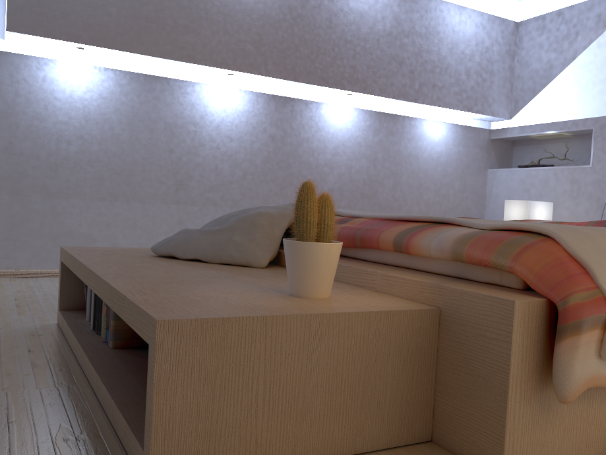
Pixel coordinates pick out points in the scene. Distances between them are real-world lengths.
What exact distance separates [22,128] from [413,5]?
9.57 feet

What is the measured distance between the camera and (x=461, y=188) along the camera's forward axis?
5.10 meters

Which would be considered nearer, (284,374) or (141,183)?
(284,374)

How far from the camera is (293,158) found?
4301mm

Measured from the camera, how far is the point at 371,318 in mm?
1232

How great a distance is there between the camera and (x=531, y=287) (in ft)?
3.99

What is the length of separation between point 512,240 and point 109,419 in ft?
3.29

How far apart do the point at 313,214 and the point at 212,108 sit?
111 inches

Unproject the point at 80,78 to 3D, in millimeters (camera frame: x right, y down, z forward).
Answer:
(-1357, -906, 3584)

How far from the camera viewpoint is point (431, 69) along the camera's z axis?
458cm

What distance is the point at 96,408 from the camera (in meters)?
1.42

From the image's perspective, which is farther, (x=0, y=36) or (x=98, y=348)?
(x=0, y=36)

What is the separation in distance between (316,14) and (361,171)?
4.01 feet

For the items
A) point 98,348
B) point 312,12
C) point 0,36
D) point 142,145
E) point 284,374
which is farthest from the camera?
point 312,12

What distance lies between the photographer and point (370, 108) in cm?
460

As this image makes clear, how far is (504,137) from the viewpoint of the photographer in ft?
16.7

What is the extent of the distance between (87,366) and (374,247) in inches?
34.6

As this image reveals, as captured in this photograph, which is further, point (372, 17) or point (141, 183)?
point (372, 17)

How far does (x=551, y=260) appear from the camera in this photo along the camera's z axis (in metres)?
1.22

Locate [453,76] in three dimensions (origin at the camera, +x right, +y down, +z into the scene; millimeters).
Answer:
(1209, -1214, 4693)

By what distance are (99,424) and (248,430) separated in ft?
1.38

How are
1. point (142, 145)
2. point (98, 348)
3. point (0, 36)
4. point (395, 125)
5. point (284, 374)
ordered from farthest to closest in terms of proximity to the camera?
point (395, 125) → point (142, 145) → point (0, 36) → point (98, 348) → point (284, 374)

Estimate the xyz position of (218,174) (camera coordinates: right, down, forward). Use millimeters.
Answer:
(-581, -364, 4036)
